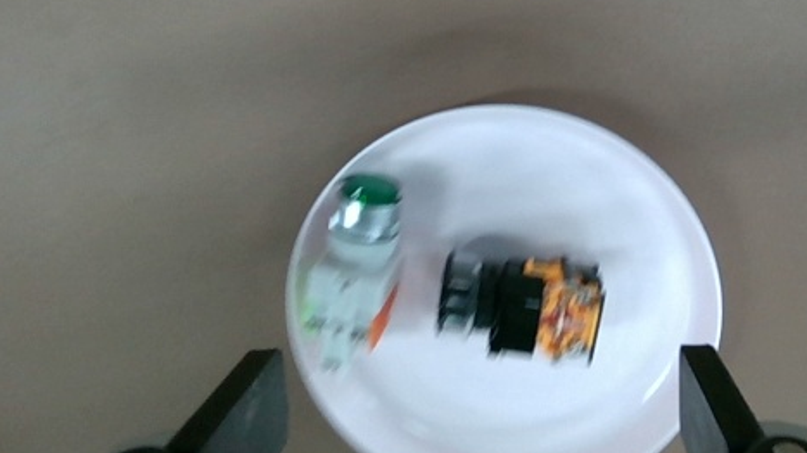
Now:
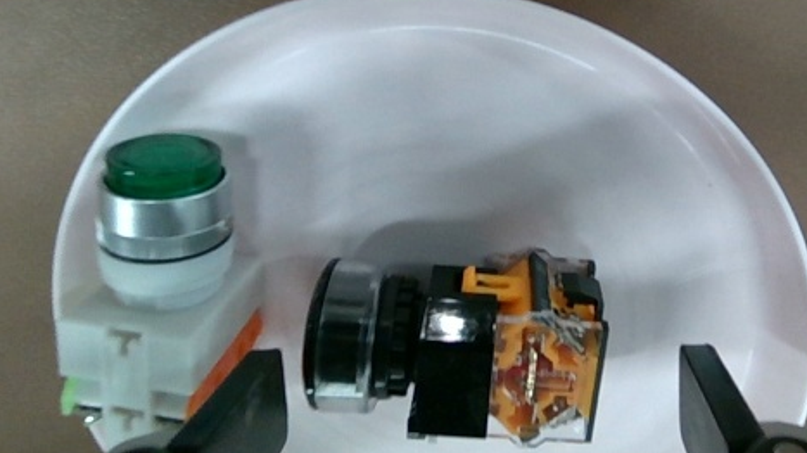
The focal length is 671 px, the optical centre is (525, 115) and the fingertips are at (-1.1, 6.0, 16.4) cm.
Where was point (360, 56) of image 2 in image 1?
[476, 138]
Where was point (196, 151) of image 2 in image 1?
[385, 184]
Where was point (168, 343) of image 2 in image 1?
[368, 287]
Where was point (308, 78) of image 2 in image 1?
[445, 148]
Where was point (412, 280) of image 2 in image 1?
[496, 267]
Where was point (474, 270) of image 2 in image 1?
[532, 260]
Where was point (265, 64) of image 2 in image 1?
[424, 140]
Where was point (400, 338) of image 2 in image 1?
[491, 295]
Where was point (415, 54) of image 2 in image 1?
[508, 140]
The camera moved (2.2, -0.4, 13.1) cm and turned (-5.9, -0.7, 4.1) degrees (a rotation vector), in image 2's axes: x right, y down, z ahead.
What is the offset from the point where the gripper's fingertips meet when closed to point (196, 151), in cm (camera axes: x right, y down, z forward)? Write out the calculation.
In image 1: (385, 184)
Lens distortion: small
With the camera's turn undone = (385, 184) rotated by (5.9, 0.7, -4.1) degrees = (397, 124)
Disparity in x = 397 - 196 = 201 px
Pixels from centre = 397 - 525 = -128 px
Depth = (focal length * move right - pixels from centre * move ahead) / disparity = (671 * 2.2 - (-128) * 13.1) / 201 = (1476.2 - (-1676.8)) / 201 = 3153 / 201 = 15.7 cm
Right of the camera = (x - centre x) * depth / focal length = (196 - 525) * 15.7 / 671 = -7.7 cm
Down from the camera = (y - centre y) * depth / focal length = (151 - 115) * 15.7 / 671 = 0.8 cm
From the fingertips = (right, down, depth) - fingertips = (-7.7, 0.8, 15.7) - (-1.1, 6.0, 16.4) = (-6.6, -5.2, -0.7) cm
Is that point where the fingertips would close? no
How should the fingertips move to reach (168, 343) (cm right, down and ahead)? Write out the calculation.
In image 1: (368, 287)
Lens distortion: small
With the camera's turn undone = (368, 287) rotated by (5.9, 0.7, -4.1) degrees = (390, 225)
Disparity in x = 390 - 168 = 222 px
Pixels from centre = 390 - 525 = -135 px
Depth = (focal length * move right - pixels from centre * move ahead) / disparity = (671 * 2.2 - (-135) * 13.1) / 222 = (1476.2 - (-1768.5)) / 222 = 3244.7 / 222 = 14.6 cm
Right of the camera = (x - centre x) * depth / focal length = (168 - 525) * 14.6 / 671 = -7.8 cm
Down from the camera = (y - centre y) * depth / focal length = (343 - 115) * 14.6 / 671 = 5.0 cm
From the fingertips = (right, down, depth) - fingertips = (-7.8, 5.0, 14.6) - (-1.1, 6.0, 16.4) = (-6.7, -1.0, -1.8) cm
Is that point where the fingertips would close? no
